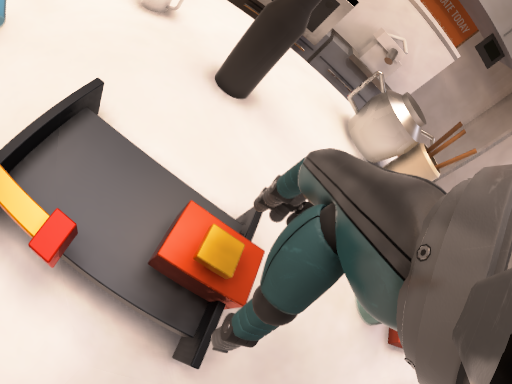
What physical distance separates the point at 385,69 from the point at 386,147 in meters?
1.363

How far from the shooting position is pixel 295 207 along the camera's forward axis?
0.698 feet

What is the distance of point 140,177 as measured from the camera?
0.915 feet

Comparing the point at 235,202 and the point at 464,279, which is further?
the point at 235,202

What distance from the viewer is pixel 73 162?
9.21 inches

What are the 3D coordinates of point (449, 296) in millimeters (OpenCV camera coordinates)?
(35, 19, 34)

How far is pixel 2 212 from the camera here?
0.188 m

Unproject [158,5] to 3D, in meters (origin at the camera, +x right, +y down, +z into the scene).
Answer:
(-0.250, -0.479, 0.499)

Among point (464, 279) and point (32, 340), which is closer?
point (464, 279)

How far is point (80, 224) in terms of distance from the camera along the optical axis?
21.4 centimetres

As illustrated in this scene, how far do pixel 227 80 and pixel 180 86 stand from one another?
0.101 metres

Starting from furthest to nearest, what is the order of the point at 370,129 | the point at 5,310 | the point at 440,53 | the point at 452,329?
the point at 440,53
the point at 370,129
the point at 5,310
the point at 452,329

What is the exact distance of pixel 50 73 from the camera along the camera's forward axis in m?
0.287

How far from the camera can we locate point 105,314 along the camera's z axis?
0.221 meters

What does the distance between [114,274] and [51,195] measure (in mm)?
107

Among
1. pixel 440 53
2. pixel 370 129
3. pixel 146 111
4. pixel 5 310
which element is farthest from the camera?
pixel 440 53

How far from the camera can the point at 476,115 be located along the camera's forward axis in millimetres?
2392

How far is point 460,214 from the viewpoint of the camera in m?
0.039

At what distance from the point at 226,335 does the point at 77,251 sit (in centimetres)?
18.0

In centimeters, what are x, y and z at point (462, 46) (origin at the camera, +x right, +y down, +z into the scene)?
(241.2, -170.0, 193.6)

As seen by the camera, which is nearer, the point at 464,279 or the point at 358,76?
the point at 464,279

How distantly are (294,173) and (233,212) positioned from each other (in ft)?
0.807

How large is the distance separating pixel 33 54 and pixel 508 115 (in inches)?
152.16
